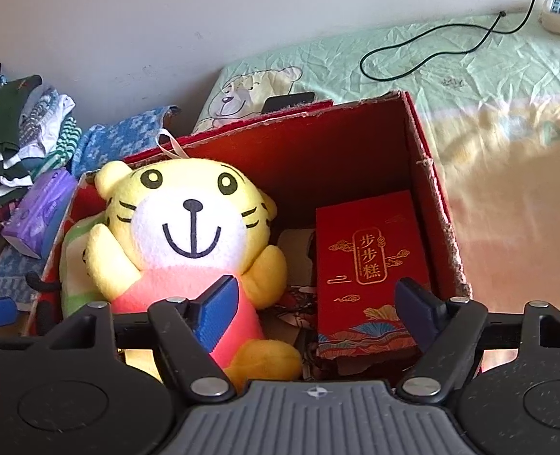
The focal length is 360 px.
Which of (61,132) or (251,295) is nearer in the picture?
(251,295)

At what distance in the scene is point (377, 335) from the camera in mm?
220

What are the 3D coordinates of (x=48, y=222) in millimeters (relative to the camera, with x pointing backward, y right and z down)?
(-507, -384, 2)

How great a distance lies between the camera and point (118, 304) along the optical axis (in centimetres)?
20.3

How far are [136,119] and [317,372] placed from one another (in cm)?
58.8

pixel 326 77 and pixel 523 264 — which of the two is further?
pixel 326 77

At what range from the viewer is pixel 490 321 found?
81mm

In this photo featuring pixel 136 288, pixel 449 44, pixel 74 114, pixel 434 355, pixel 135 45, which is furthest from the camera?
pixel 74 114

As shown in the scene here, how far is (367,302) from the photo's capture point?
0.24 metres

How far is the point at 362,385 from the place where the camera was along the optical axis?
5.8 centimetres

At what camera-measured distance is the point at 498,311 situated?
0.770 ft

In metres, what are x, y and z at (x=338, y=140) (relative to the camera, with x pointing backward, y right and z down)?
(-0.254, 0.042, -0.063)

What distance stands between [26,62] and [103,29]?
0.27 m

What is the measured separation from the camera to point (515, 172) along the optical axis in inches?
11.55

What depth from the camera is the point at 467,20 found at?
1.536 ft

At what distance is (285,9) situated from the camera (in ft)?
1.74

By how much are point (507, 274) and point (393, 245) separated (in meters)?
0.10

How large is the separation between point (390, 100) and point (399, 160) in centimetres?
5.7

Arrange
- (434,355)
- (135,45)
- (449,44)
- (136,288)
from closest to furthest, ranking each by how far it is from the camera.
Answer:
(434,355)
(136,288)
(449,44)
(135,45)

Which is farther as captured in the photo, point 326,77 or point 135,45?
point 135,45

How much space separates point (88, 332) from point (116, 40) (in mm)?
708

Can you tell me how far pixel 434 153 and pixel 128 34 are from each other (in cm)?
60.0

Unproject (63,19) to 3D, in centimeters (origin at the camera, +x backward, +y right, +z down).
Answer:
(-55.3, -46.3, -40.6)
